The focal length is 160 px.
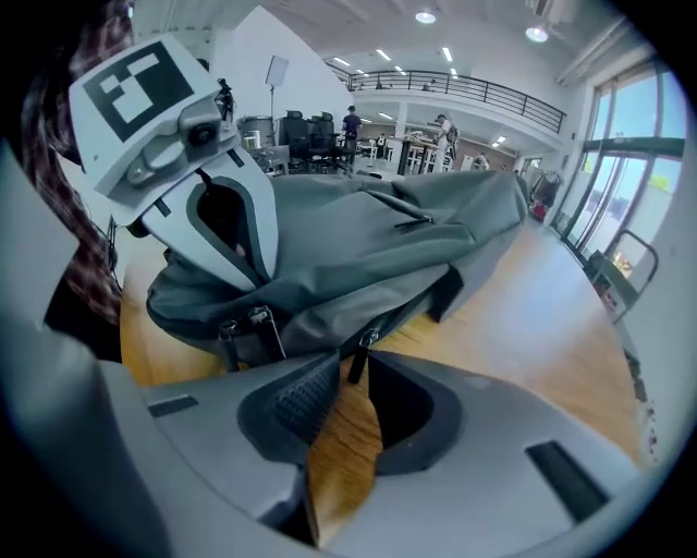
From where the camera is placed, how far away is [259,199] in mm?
113

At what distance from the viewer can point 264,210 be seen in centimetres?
11.6

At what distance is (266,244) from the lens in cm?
11.9
